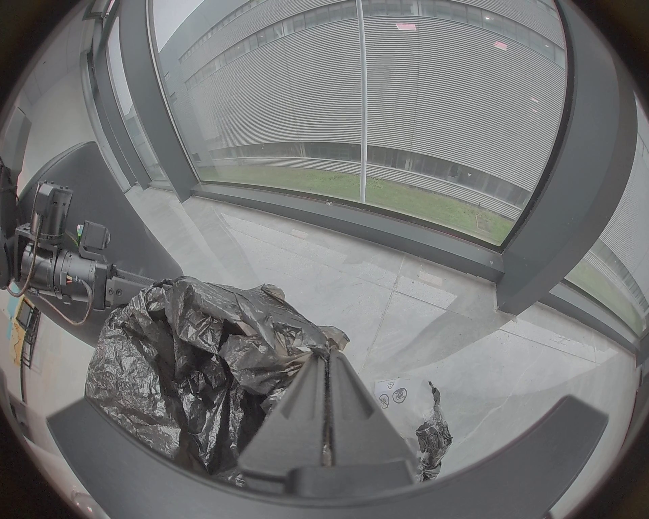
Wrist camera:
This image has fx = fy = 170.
Question: Distance of the spot at pixel (430, 266) from camera < 0.2 m?
(a) Yes (b) No
Answer: (b)

Question: Distance of the spot at pixel (465, 133) from camera < 0.6 m?
(a) No (b) Yes
Answer: (b)

Question: Distance of the spot at pixel (333, 202) from camera < 1 m?
(a) Yes (b) No
Answer: (a)

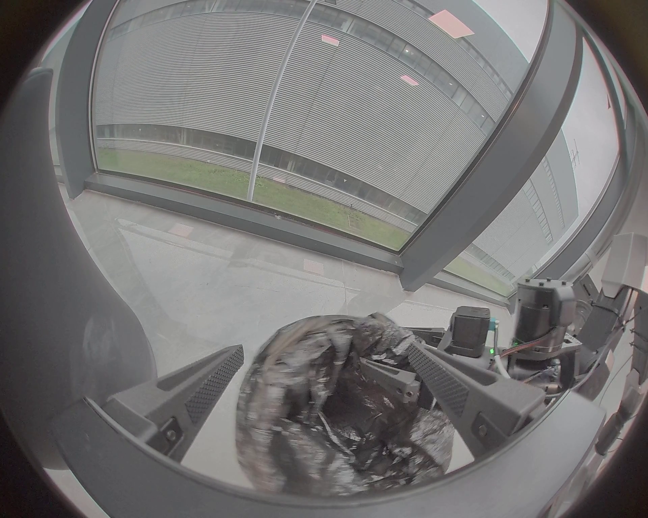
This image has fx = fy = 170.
Question: Distance of the spot at pixel (306, 277) from camera < 1 m?
(a) Yes (b) No
Answer: (a)

Question: Distance of the spot at pixel (359, 179) from camera < 0.3 m?
(a) Yes (b) No
Answer: (b)

Question: Distance of the spot at pixel (287, 317) from camera < 0.3 m?
(a) Yes (b) No
Answer: (b)

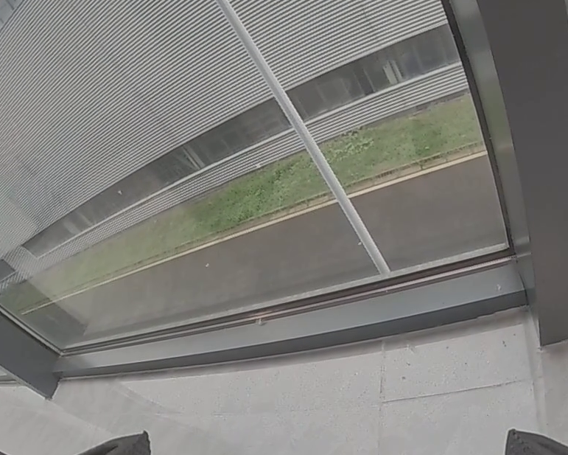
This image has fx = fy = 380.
Question: Distance of the spot at pixel (386, 55) from camera < 0.67 m?
(a) No (b) Yes
Answer: (b)

Question: Distance of the spot at pixel (74, 12) from camera < 0.2 m?
(a) No (b) Yes
Answer: (a)

Question: Distance of the spot at pixel (448, 2) from camera < 0.6 m?
(a) Yes (b) No
Answer: (a)

